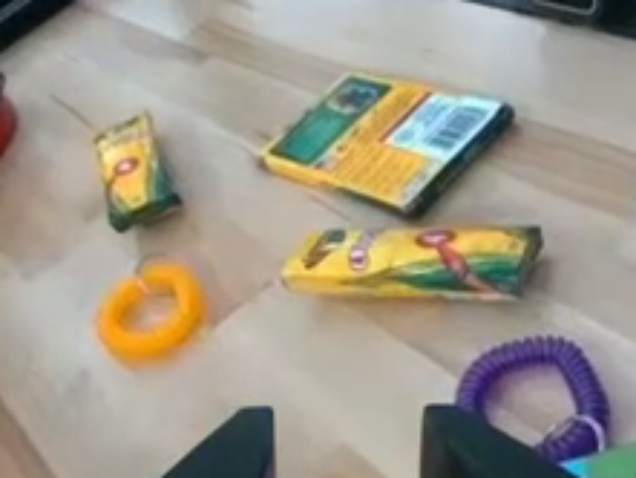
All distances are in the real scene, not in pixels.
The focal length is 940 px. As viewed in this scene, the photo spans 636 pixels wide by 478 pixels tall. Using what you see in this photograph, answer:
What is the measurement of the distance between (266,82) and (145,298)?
165 millimetres

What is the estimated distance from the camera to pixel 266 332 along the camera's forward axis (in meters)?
0.383

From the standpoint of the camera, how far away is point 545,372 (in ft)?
1.040

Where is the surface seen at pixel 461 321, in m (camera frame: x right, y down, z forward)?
(0.053, 0.031, 0.349)

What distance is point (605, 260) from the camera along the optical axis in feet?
1.132

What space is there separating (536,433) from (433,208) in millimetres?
126

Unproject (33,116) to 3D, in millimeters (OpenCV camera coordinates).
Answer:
(-191, -81, 617)

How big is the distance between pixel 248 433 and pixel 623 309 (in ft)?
0.843

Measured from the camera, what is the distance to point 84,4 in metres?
0.730

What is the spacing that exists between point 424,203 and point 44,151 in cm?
28.0

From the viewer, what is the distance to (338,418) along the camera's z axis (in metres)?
0.335

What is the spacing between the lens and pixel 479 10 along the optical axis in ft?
1.656

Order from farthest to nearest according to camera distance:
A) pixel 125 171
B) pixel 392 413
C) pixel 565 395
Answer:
pixel 125 171
pixel 392 413
pixel 565 395

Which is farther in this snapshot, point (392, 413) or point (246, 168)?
point (246, 168)

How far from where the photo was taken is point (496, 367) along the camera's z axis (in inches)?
12.56

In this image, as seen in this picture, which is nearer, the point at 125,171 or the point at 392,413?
the point at 392,413

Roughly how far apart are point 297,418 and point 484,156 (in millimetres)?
148

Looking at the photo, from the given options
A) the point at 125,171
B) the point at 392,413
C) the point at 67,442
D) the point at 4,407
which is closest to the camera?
the point at 392,413

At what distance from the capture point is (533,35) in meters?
0.468

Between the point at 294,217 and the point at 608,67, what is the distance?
156mm

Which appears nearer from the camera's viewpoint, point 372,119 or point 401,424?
point 401,424

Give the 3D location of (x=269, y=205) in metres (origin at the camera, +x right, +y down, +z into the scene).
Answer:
(-0.024, -0.015, 0.447)

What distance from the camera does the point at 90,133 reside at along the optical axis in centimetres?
56.7
